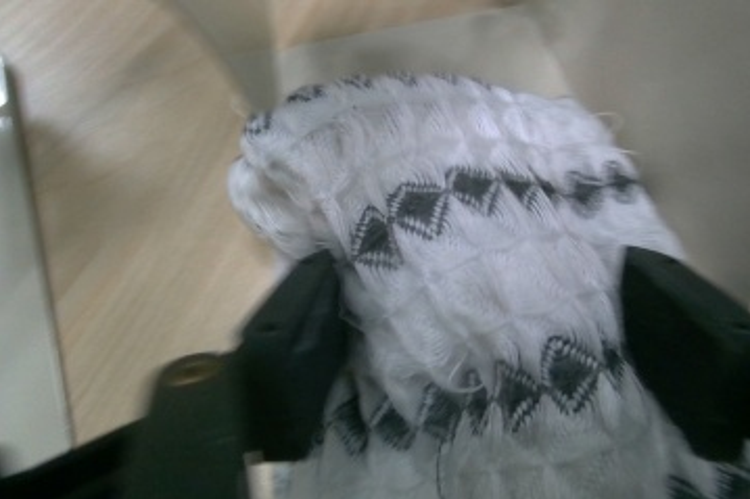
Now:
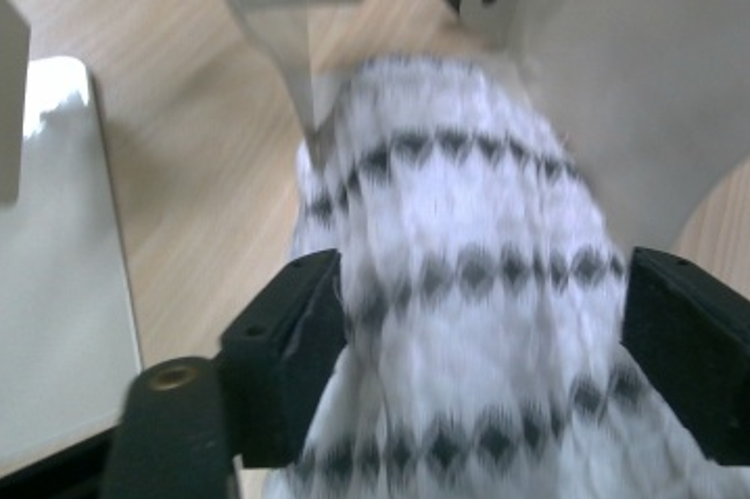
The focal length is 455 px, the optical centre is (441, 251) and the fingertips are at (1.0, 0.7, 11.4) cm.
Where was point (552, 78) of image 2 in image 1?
[589, 39]
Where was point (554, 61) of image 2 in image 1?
[591, 19]
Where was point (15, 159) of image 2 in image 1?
out of view
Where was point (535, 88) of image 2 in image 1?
[564, 46]
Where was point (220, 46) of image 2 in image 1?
[170, 21]
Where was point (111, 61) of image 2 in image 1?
[33, 47]
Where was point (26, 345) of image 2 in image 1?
out of view
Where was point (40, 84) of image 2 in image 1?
out of view
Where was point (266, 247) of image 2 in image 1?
[234, 275]
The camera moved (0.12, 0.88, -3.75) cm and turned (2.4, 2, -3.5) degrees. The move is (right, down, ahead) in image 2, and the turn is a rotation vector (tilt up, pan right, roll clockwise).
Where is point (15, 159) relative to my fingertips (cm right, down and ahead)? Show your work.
In image 1: out of view, so can't triangulate
Estimated depth ≈ 12.9 cm
Right of the camera = (x − centre x) × depth ÷ focal length = (15 − 441) × 12.9 ÷ 455 = -12.1 cm
Down from the camera = (y − centre y) × depth ÷ focal length = (159 − 251) × 12.9 ÷ 455 = -2.6 cm
From the fingertips = (right, down, depth) − fingertips = (-12.1, -2.6, 12.9) − (1.0, 0.7, 11.4) = (-13.1, -3.3, 1.5) cm
Between the fingers? no
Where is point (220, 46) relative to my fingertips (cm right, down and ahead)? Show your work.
In image 1: (170, 21)
Lens distortion: small
Corrected for the turn = (170, 21) rotated by (-2.4, -2, 3.5) degrees = (168, 23)
Disparity in x = 168 − 220 = -52 px
Pixels from centre = 168 − 441 = -273 px
Depth = (focal length × move right − pixels from centre × move ahead) ÷ disparity = (455 × 0.12 − (-273) × (-3.75)) ÷ (-52) = (54.6 − 1023.75) ÷ (-52) = -969.15 ÷ (-52) = 18.6 cm
Right of the camera = (x − centre x) × depth ÷ focal length = (220 − 441) × 18.6 ÷ 455 = -9.0 cm
Down from the camera = (y − centre y) × depth ÷ focal length = (46 − 251) × 18.6 ÷ 455 = -8.4 cm
From the fingertips = (right, down, depth) − fingertips = (-9.0, -8.4, 18.6) − (1.0, 0.7, 11.4) = (-10.0, -9.1, 7.2) cm
Between the fingers? no
